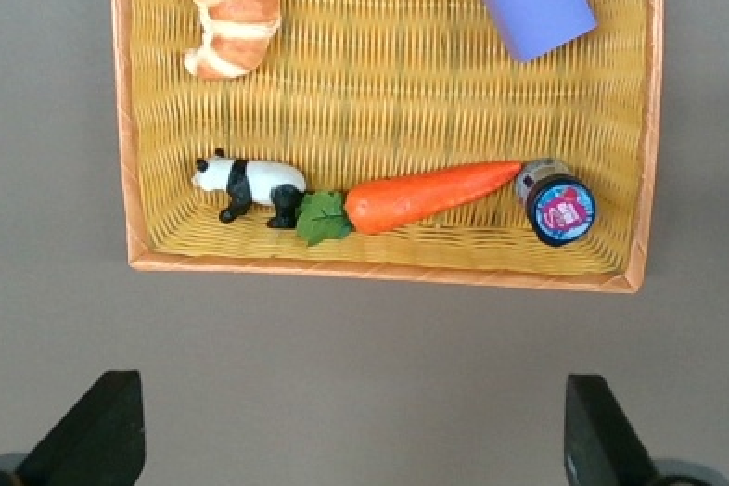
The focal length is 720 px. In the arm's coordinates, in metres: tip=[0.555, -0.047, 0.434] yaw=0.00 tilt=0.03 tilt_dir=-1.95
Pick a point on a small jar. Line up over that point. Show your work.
Small jar: pixel (559, 206)
Spot straight below the gripper: (393, 160)
Offset right in the image ≈ 0.118 m
Offset up in the image ≈ -0.024 m
Image right, in the arm's axes = (cos(yaw), sin(yaw)) = (cos(0.00), sin(0.00)) = (1.000, 0.000)
Image up, in the arm's axes = (-sin(yaw), cos(yaw)) = (0.000, 1.000)
Move = offset right * image right + offset up * image up = 0.118 * (1.000, 0.000) + (-0.024) * (0.000, 1.000) = (0.118, -0.024) m
Target = tip + move = (0.555, -0.047) + (0.118, -0.024) = (0.673, -0.071) m
Distance to move = sqrt(0.118^2 + (-0.024)^2) = 0.120 m
Lined up before the move (within 0.02 m)? 0.120 >= 0.02, so no
